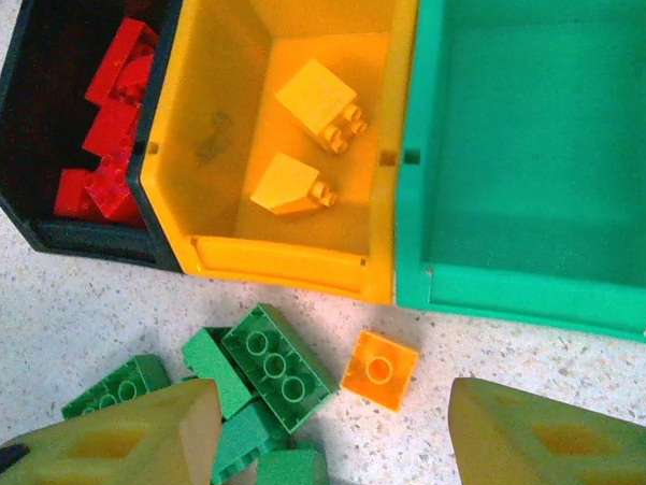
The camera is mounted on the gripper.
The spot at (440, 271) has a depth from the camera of 18.4 cm.
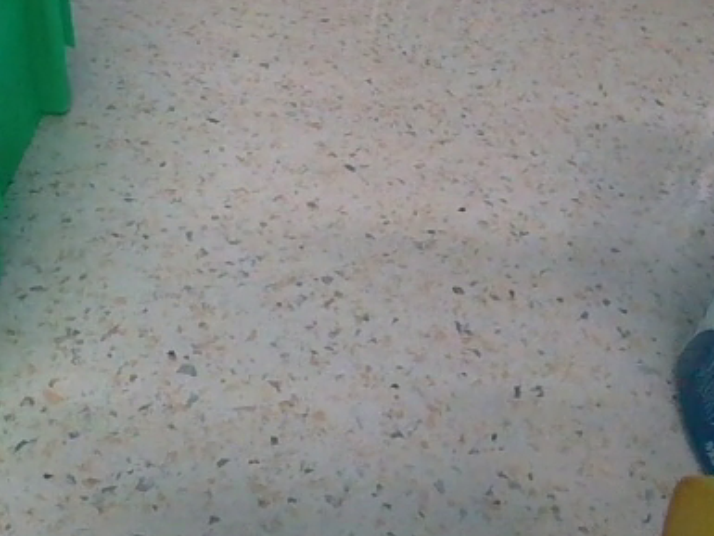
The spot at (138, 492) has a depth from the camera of 17.6 cm.
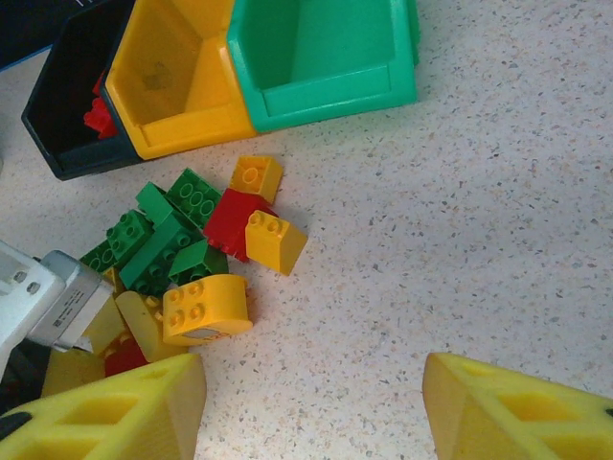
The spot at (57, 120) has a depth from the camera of 38.3 cm.
